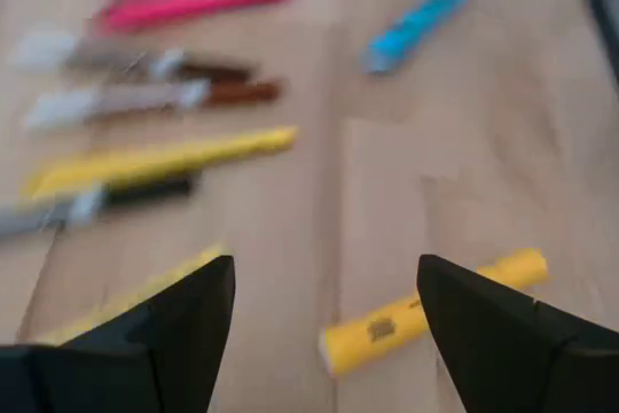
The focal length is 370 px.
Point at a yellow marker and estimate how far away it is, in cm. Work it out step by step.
Location: (122, 168)
Endpoints: (30, 183), (292, 143)
Apparent span = sqrt((292 - 30)^2 + (183 - 143)^2) = 265 px
Real span: about 13.3 cm
Distance from the camera = focal length * real span / apparent span = 370 * 13.3 / 265 = 18.6 cm
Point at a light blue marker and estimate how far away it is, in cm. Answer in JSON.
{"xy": [389, 51], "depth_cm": 24.7}
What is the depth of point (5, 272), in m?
0.167
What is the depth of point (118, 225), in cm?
18.2
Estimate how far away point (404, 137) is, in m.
0.222
